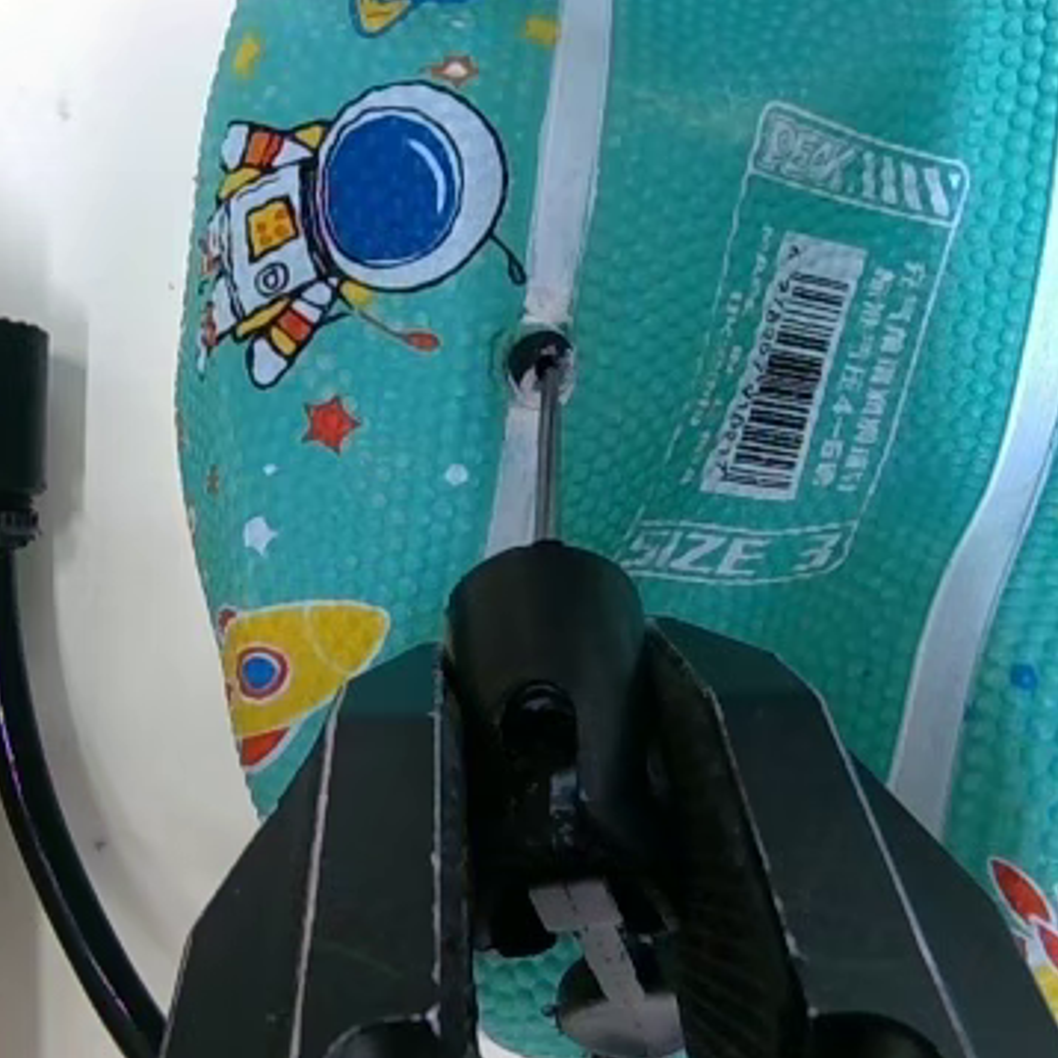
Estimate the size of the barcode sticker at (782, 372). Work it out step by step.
Real size ≈ 2.8 cm
Edge pixels: (747, 494), (821, 242)
Apparent size = √((821 - 747)² + (494 - 242)²) = 263 px
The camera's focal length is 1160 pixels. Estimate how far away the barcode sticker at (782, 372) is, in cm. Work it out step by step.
Distance from the camera = focal length · real size / apparent size = 1160 · 2.8 / 263 = 12.3 cm
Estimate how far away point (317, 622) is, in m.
0.119
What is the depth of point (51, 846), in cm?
15.7
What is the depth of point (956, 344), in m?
0.128
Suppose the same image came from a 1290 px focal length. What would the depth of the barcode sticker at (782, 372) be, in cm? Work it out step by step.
Distance from the camera = focal length · real size / apparent size = 1290 · 2.8 / 263 = 13.7 cm
